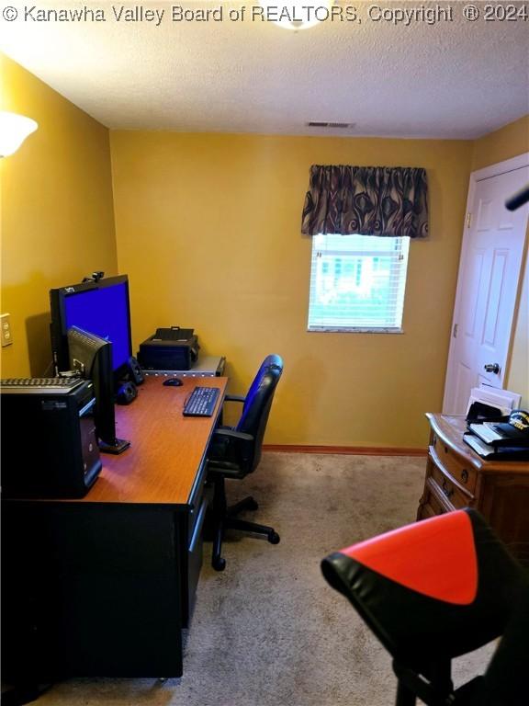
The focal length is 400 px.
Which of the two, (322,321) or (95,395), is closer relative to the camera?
(95,395)

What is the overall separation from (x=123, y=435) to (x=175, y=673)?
3.05 ft

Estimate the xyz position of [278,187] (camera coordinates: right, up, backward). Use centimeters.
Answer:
(10, 121, -289)

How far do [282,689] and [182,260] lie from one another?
2.57 meters

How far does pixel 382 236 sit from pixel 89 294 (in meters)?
2.05

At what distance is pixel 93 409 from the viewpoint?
4.65 ft

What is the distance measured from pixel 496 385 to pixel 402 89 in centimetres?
176

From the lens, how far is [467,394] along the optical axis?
288 cm

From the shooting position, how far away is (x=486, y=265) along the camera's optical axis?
8.57ft

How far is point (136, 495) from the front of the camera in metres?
1.33

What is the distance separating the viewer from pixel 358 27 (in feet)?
4.66

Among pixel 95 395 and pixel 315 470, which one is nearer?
pixel 95 395

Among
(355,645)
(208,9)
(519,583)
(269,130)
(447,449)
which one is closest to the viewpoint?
(519,583)

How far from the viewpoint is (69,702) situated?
55.8 inches

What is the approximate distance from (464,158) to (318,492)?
258cm

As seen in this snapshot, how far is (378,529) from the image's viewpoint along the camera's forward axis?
236cm

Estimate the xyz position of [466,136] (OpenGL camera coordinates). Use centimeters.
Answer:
(139, 149, -273)

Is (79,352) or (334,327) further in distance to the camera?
(334,327)

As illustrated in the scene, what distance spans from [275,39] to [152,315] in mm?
2051

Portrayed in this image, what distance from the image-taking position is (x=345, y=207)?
2.84 metres

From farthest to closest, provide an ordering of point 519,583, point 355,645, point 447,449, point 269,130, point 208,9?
point 269,130, point 447,449, point 355,645, point 208,9, point 519,583

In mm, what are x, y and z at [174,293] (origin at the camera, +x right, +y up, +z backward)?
(-691, 457, -3059)

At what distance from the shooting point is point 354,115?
7.77 feet
